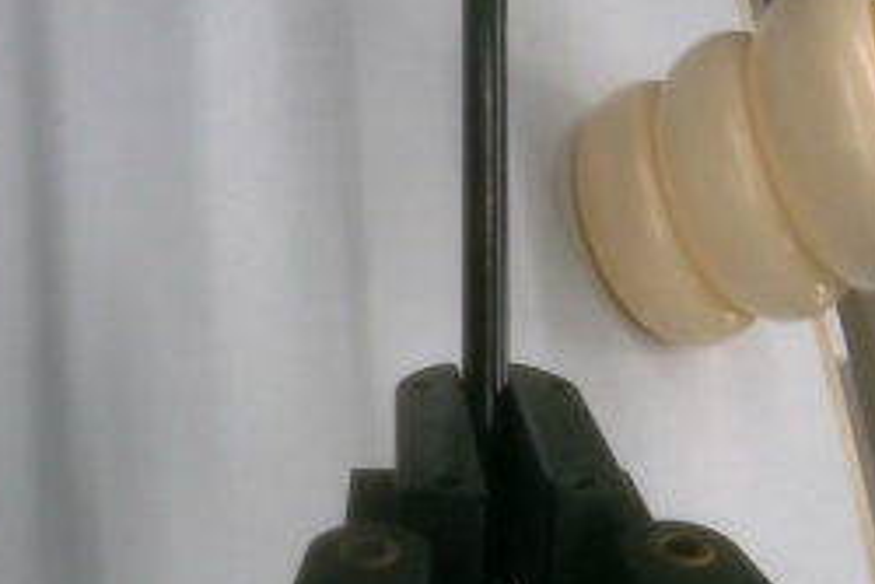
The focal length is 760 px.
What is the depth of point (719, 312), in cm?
26.3
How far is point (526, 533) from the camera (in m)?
0.080
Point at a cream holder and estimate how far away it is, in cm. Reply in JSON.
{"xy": [768, 176], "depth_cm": 22.3}
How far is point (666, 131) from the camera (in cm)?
23.9
